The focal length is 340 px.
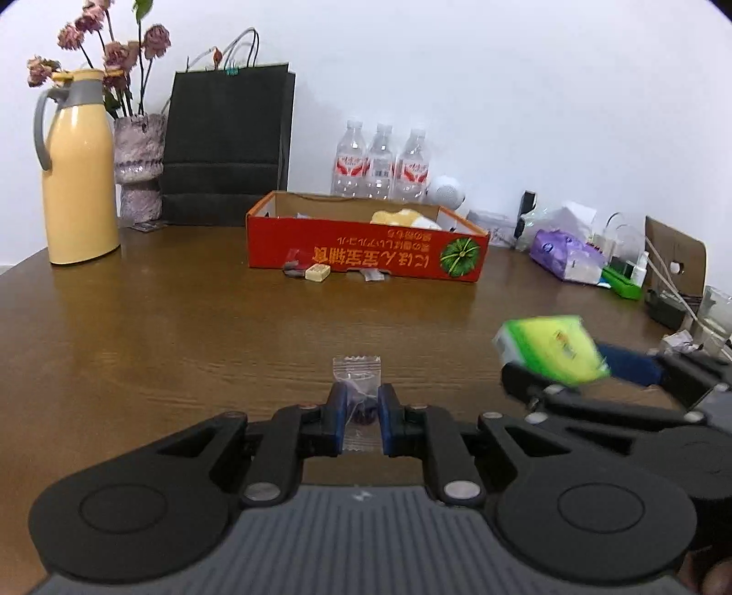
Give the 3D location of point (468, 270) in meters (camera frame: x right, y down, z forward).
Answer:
(0.149, -0.053, 0.474)

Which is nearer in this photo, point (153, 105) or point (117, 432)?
point (117, 432)

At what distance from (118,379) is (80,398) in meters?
0.038

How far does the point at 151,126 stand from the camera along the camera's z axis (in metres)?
0.537

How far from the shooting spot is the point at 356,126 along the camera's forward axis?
64.5 centimetres

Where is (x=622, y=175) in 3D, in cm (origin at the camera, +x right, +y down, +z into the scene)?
(75.1, -38.3, 72.9)

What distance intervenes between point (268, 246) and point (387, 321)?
0.629 feet

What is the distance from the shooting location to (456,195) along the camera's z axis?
68.9cm

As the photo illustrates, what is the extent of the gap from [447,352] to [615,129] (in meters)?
0.900

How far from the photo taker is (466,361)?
0.299m

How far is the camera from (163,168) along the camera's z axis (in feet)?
1.929

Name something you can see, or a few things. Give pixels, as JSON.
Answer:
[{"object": "yellow-and-white plush toy", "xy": [403, 219]}]

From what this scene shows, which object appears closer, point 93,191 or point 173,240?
point 93,191

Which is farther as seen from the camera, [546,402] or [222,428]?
[546,402]

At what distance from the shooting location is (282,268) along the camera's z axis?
444 mm

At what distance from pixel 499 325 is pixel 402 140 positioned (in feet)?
1.686

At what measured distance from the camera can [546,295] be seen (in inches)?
19.06

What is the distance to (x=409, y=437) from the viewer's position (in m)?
0.095
